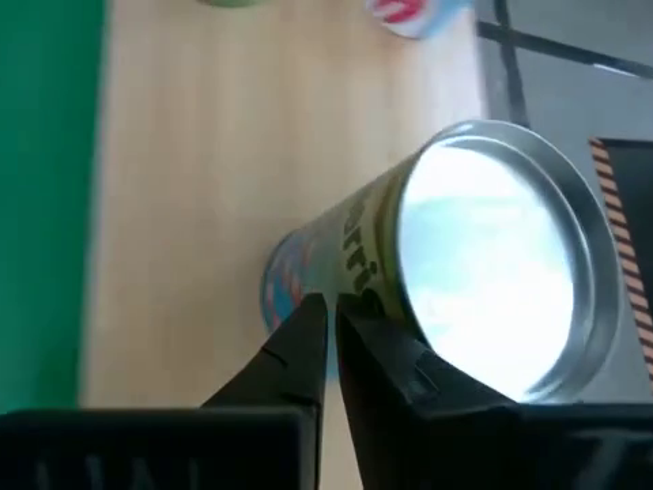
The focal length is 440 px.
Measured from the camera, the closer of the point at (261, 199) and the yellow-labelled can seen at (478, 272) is the yellow-labelled can seen at (478, 272).
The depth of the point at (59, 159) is 20 cm.
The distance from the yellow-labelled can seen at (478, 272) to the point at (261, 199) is 11 cm.
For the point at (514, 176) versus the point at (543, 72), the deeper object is the point at (543, 72).
